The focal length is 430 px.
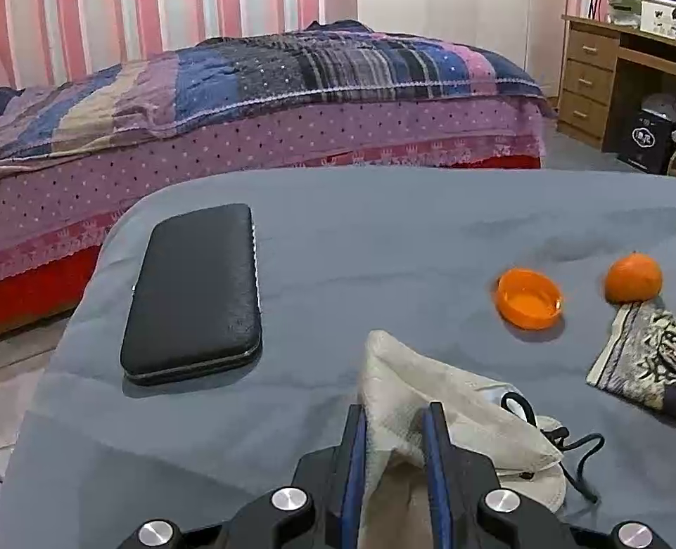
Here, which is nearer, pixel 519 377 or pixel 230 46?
pixel 519 377

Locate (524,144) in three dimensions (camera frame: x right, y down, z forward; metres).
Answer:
(0.544, -0.401, 1.177)

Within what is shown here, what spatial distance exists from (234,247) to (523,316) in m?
0.186

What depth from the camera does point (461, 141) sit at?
1146mm

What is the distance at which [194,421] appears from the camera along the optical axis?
0.631ft

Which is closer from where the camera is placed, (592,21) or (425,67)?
(425,67)

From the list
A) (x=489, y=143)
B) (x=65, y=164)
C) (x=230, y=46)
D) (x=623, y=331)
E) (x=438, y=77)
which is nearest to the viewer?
(x=623, y=331)

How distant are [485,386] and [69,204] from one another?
3.441 ft

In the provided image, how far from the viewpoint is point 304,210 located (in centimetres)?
34.1

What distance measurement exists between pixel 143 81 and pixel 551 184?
126.4cm

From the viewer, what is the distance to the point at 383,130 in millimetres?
1068

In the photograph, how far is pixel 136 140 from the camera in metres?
0.886

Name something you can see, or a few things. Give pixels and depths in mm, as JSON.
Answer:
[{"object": "grey-covered counter", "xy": [380, 237], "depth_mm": 304}]

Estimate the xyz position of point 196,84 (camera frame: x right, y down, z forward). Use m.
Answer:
(-0.358, -0.469, 0.965)

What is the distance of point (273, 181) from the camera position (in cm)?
38.6

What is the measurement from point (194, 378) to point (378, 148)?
0.970 metres

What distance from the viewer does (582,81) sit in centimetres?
200.2

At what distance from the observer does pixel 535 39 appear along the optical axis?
8.155 ft
